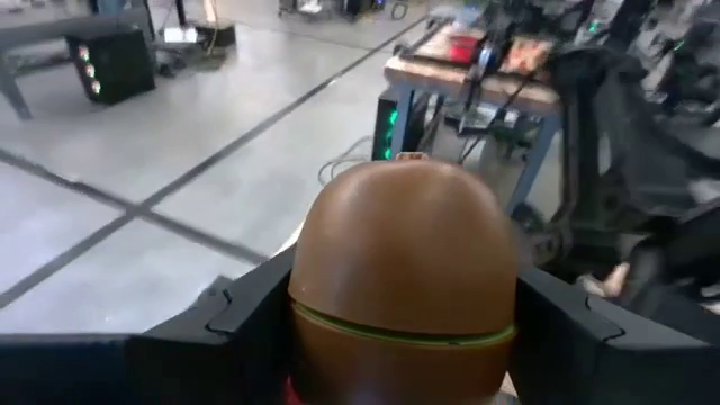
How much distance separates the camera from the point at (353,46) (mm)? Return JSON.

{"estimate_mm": 4353}

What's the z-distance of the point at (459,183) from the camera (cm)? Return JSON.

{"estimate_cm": 8.0}

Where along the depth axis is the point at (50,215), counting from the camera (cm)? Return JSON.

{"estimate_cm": 174.9}

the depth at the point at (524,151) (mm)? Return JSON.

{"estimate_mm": 2590}

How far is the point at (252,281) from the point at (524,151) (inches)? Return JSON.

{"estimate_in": 110.4}

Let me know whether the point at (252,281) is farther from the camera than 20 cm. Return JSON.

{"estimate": false}

